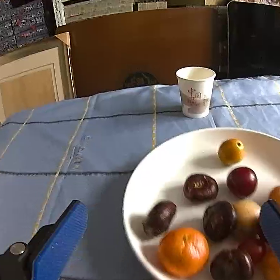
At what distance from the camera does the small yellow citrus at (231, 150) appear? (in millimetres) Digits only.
291

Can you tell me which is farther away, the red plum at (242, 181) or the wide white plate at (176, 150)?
wide white plate

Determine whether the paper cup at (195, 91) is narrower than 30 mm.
no

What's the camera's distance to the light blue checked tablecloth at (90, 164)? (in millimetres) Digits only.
334

